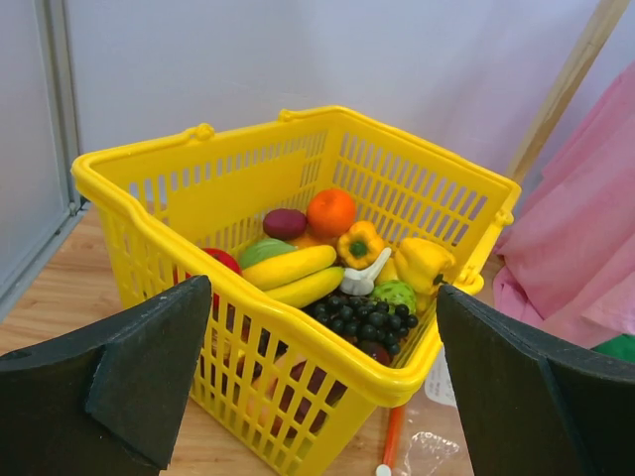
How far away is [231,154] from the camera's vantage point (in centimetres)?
46.1

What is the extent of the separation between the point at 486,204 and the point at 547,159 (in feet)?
0.95

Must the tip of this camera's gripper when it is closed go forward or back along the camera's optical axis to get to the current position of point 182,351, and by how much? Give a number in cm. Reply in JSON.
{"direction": "back", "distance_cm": 2.7}

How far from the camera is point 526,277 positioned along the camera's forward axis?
695 mm

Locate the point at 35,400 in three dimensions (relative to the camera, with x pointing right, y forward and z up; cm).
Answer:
(-4.6, 6.1, -2.5)

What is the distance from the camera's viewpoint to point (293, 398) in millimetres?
290

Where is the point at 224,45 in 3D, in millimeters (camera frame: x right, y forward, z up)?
(-153, 596, 305)

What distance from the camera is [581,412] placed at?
65mm

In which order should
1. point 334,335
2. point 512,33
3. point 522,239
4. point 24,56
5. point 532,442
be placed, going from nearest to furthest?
point 532,442
point 334,335
point 24,56
point 512,33
point 522,239

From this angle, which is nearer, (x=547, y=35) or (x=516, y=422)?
(x=516, y=422)

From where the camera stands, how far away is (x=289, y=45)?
603 millimetres

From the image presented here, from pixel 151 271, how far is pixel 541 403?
0.31 meters

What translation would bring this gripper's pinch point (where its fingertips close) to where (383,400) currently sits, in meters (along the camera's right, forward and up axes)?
(0.034, 0.066, -0.070)

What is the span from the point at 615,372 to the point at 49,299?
1.894 ft

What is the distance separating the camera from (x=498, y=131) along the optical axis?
0.71 meters

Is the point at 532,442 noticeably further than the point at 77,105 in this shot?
No

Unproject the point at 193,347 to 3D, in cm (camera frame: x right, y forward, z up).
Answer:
(-4.5, 13.3, -3.6)

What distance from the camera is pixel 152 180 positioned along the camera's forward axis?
37.5 cm

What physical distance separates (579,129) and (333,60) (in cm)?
45.3

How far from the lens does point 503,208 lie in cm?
45.9

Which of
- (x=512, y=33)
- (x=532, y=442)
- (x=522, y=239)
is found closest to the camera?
(x=532, y=442)

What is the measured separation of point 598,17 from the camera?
1.457ft

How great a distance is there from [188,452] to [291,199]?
381 mm

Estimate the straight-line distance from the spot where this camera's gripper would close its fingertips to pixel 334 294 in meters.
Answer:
0.40

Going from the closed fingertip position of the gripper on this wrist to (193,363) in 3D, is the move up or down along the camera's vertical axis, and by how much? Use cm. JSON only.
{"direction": "down", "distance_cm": 2.4}

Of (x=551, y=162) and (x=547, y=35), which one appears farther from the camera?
(x=551, y=162)

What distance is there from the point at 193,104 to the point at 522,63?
0.56 meters
